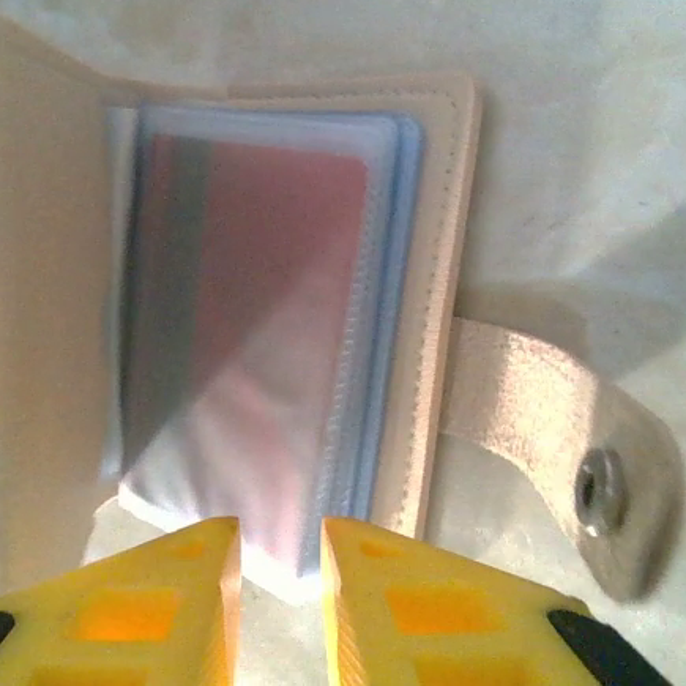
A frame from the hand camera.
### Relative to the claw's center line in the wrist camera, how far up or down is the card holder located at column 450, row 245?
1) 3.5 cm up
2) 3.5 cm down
1

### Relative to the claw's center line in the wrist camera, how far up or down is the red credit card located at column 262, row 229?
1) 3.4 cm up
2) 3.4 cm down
1

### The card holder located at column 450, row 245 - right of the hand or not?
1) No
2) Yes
2

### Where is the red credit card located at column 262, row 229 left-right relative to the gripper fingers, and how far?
0.3 cm left

